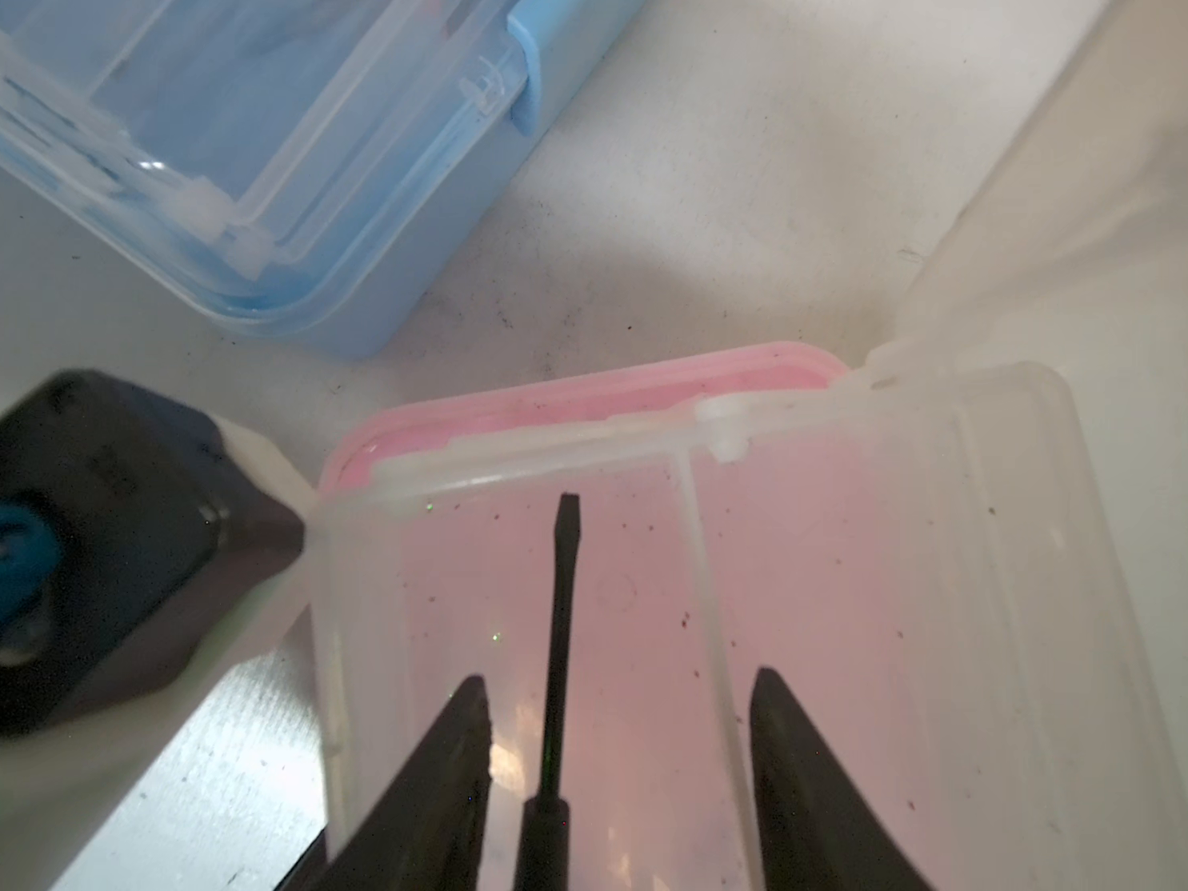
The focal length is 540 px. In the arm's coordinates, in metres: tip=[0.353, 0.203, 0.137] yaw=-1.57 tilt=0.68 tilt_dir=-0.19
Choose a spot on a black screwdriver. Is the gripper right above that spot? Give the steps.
Black screwdriver: pixel (547, 813)
Spot straight below the gripper: (553, 609)
Error right in the image ≈ -0.009 m
Error up in the image ≈ -0.010 m
Image right, in the arm's axes = (cos(yaw), sin(yaw)) = (cos(-1.57), sin(-1.57)) = (0.001, -1.000)
Image up, in the arm's axes = (-sin(yaw), cos(yaw)) = (1.000, 0.001)
Move = error right · image right + error up · image up = -0.009 · (0.001, -1.000) + (-0.010) · (1.000, 0.001) = (-0.010, 0.009) m
Goal = tip + move = (0.353, 0.203) + (-0.010, 0.009) = (0.343, 0.212) m
Distance to move = √((-0.010)² + 0.009²) = 0.013 m
Lined up (within 0.02 m)? 0.013 < 0.02, so yes
